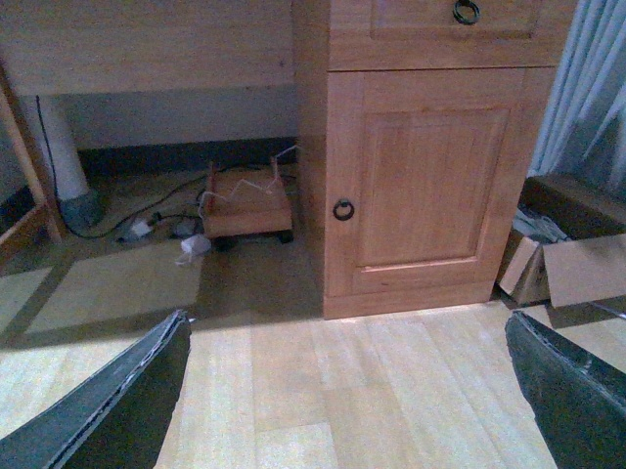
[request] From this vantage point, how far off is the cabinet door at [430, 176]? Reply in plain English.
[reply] The camera is separated from the cabinet door at [430, 176] by 75.2 cm.
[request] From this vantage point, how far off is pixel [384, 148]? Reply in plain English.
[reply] The camera is separated from pixel [384, 148] by 71.0 cm.
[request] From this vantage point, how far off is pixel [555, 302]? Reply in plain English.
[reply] The camera is separated from pixel [555, 302] by 78.6 cm.
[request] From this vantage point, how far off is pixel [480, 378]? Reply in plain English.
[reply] The camera is separated from pixel [480, 378] by 75.3 cm.
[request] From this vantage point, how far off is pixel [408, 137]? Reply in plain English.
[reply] The camera is separated from pixel [408, 137] by 70.6 cm.
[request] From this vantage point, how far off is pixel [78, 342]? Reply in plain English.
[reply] The camera is separated from pixel [78, 342] by 86.7 cm.
